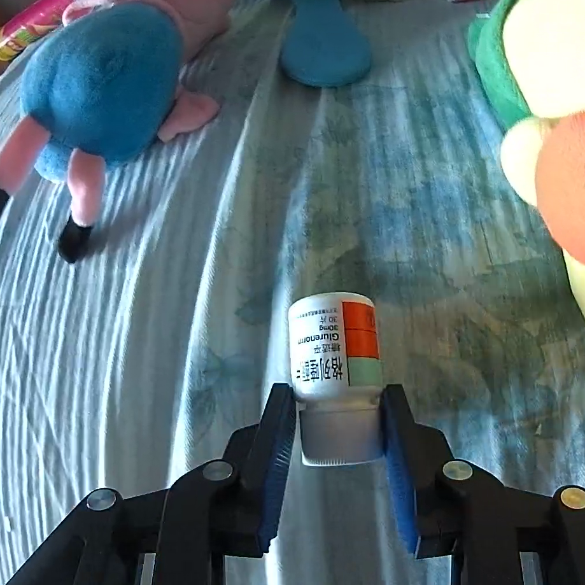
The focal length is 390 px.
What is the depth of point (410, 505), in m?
0.069
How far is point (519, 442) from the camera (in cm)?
11.9
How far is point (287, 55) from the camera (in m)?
0.197
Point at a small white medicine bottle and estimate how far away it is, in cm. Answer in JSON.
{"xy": [335, 362], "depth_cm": 10.6}
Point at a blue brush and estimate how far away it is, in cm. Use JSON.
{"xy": [321, 37], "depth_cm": 20.4}
